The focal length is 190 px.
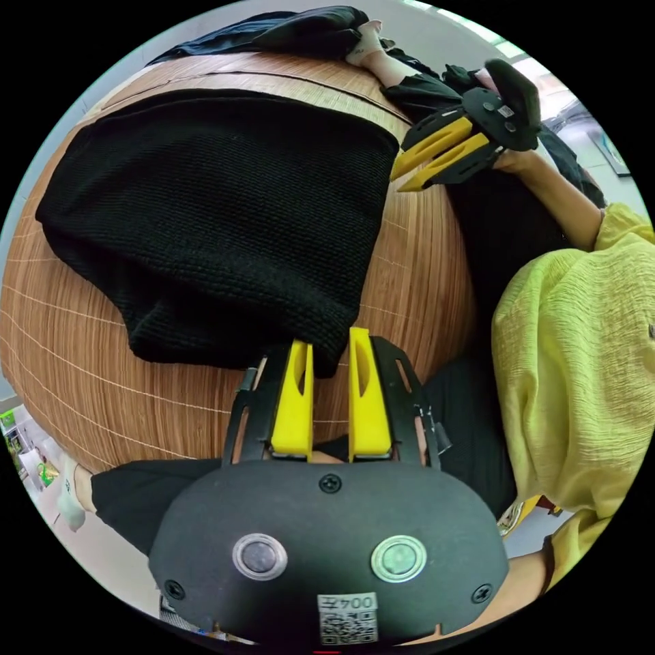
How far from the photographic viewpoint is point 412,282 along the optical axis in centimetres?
25.8

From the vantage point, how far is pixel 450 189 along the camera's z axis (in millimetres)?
284

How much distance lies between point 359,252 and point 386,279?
0.08m

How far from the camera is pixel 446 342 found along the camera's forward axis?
299 mm

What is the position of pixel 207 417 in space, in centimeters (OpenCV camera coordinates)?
(-13.9, 9.5, 18.1)

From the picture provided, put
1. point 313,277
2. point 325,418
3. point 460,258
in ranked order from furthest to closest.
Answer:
point 460,258, point 325,418, point 313,277

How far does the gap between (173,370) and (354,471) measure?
0.21 metres

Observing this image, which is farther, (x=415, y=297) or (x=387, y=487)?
(x=415, y=297)

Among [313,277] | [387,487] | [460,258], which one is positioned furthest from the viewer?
[460,258]

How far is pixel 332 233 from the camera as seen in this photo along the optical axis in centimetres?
16.3

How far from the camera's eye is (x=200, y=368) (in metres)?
0.18

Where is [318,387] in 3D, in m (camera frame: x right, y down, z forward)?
(-0.014, 0.063, 0.220)

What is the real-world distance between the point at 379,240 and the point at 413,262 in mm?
63

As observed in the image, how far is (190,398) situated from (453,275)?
16.98 inches

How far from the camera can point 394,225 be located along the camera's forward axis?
243 mm

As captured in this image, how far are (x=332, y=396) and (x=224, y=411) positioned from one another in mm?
128

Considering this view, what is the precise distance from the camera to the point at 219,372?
18.4 cm

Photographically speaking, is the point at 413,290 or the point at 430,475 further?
the point at 413,290

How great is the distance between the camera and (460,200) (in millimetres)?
277

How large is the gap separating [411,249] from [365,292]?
0.11 metres

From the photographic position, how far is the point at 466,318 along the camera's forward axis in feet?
1.04

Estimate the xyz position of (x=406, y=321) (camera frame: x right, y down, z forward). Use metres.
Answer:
(0.108, -0.016, 0.260)

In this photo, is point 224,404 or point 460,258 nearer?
point 224,404
